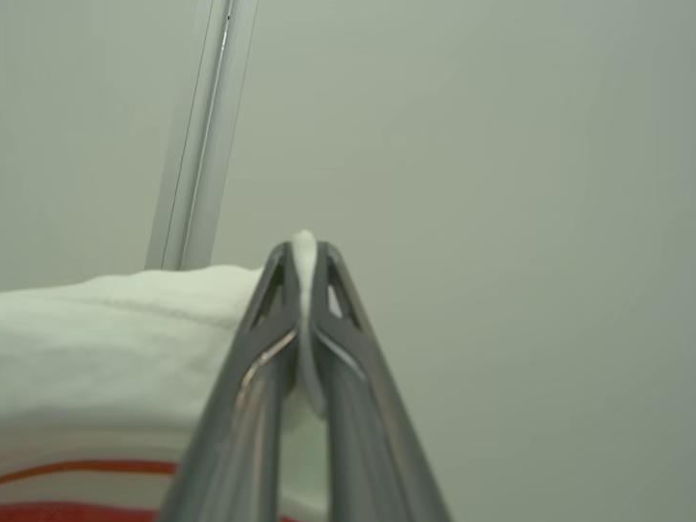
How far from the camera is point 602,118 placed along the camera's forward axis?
572 millimetres

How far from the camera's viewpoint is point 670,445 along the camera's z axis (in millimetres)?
557

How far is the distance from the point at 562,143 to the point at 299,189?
1.038ft

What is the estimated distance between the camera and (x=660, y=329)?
0.564 m

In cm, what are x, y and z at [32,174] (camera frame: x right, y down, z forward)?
(-37.0, -10.1, 51.8)

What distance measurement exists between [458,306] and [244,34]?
1.365 feet

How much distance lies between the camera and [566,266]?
56.3 centimetres

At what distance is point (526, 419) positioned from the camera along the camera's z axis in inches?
21.73

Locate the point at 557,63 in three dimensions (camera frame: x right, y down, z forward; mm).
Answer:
(254, -240, 573)

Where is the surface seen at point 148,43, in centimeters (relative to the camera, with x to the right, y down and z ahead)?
(-24.4, -26.7, 54.5)

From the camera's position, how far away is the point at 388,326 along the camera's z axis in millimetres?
548

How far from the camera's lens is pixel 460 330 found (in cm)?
55.4

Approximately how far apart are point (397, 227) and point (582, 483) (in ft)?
1.148

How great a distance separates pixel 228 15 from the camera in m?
0.555

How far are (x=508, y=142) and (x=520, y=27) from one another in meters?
0.145

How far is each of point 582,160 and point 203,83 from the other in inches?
18.12

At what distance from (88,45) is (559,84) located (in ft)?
1.889

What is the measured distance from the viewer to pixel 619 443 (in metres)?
0.555
